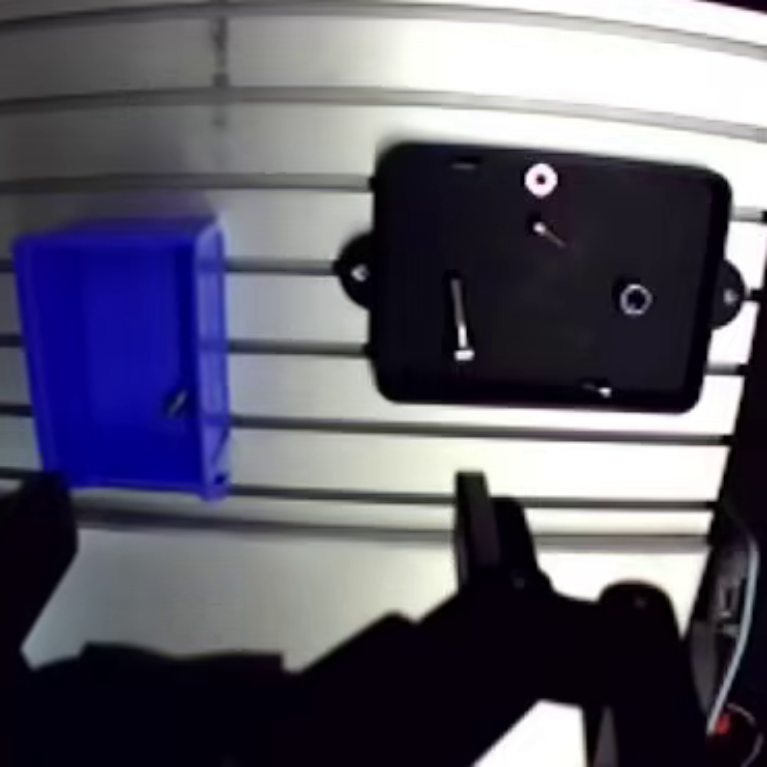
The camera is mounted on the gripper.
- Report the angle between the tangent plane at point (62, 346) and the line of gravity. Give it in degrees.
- around 1°
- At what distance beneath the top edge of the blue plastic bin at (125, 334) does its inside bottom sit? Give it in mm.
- around 70 millimeters
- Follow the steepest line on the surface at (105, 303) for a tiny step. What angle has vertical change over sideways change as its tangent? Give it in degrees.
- around 1°
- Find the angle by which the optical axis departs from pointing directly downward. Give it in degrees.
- around 22°
